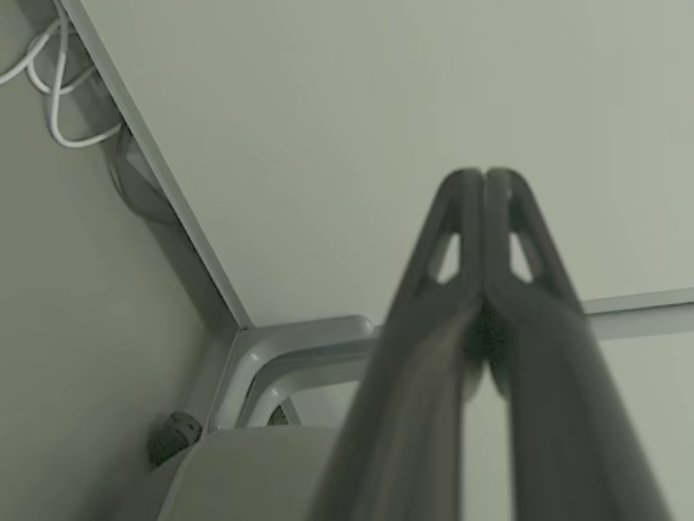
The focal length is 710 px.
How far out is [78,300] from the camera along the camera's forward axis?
2.793ft

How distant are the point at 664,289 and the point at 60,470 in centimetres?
70.0

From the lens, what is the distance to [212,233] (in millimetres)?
935

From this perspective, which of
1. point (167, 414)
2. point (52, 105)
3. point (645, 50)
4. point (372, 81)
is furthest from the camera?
point (167, 414)

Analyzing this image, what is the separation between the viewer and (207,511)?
28.90 inches

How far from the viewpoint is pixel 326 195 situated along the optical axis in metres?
0.862

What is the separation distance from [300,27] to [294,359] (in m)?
0.521

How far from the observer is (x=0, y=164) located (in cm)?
75.9

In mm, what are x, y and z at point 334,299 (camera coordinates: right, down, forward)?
(-11, 49, 977)

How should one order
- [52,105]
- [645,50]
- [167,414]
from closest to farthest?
[645,50] < [52,105] < [167,414]

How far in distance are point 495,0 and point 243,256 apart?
0.473 metres

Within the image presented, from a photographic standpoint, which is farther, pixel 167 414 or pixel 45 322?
pixel 167 414

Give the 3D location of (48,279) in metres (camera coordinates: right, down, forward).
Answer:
(-0.299, 0.014, 0.809)

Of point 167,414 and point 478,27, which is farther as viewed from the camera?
point 167,414

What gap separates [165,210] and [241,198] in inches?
5.27

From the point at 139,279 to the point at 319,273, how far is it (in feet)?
0.706

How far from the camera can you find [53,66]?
0.819 metres

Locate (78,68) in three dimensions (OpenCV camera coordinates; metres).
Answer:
(-0.302, -0.222, 0.854)

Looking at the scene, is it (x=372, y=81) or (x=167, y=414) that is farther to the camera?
(x=167, y=414)

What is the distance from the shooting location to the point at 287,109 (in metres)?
0.789

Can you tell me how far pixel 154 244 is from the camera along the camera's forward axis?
98.3 centimetres

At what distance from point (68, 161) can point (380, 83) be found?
0.360 meters

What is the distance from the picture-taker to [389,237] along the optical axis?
0.884 metres
